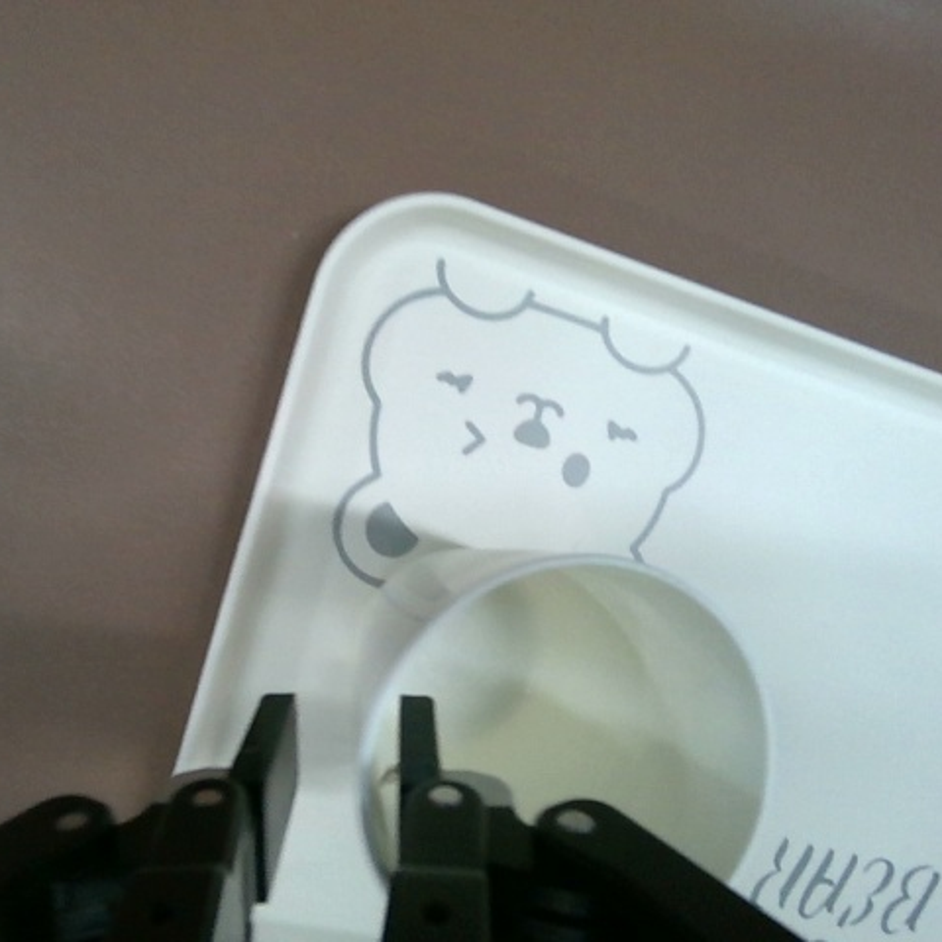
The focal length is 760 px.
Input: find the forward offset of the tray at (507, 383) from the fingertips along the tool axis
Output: 5 centimetres.
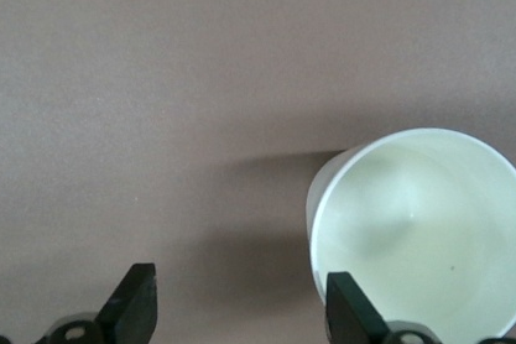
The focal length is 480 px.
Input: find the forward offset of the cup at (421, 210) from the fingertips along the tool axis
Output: 5 centimetres.
